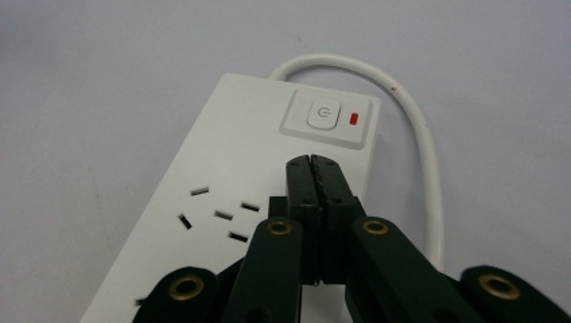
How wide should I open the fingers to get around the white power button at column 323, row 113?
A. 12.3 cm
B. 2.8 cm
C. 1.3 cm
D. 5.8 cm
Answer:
C
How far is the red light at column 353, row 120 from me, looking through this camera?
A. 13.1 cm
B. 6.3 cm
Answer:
A
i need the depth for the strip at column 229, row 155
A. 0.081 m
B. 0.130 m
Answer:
B
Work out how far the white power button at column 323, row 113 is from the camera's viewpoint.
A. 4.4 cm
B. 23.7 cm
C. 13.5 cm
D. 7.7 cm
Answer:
C
